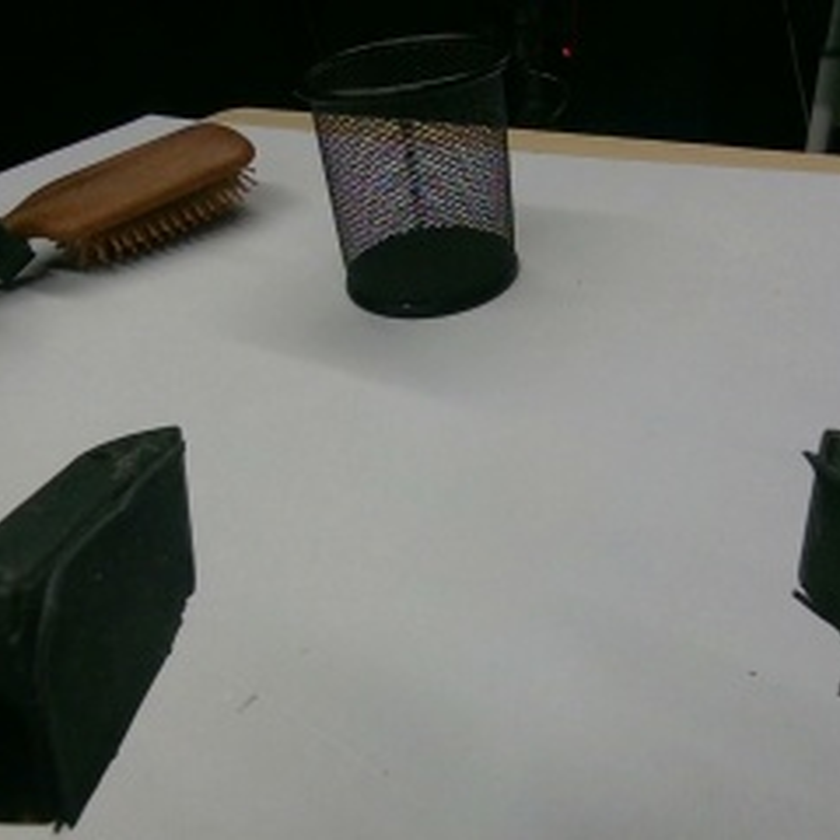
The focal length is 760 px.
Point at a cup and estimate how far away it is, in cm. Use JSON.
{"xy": [400, 96], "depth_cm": 27.8}
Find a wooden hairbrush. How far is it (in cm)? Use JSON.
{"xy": [145, 197], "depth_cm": 41.2}
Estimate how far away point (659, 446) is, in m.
0.250
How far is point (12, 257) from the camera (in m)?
0.401
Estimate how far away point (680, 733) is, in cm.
17.2
